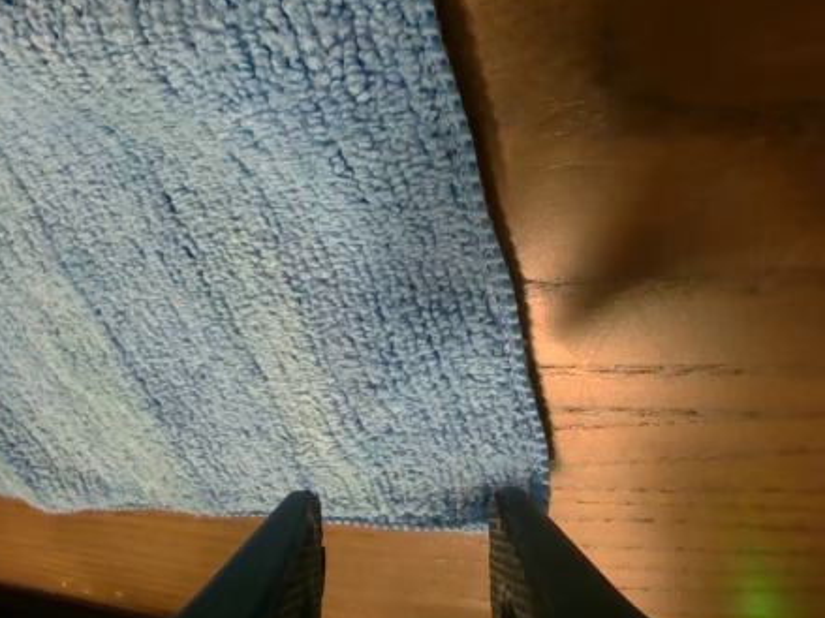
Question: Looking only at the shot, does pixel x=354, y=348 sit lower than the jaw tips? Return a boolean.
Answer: false

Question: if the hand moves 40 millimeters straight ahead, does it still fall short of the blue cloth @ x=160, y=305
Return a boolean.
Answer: true

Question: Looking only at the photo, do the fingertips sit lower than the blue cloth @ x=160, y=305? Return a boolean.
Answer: true

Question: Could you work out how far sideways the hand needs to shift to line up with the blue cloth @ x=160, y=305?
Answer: left: 54 millimeters

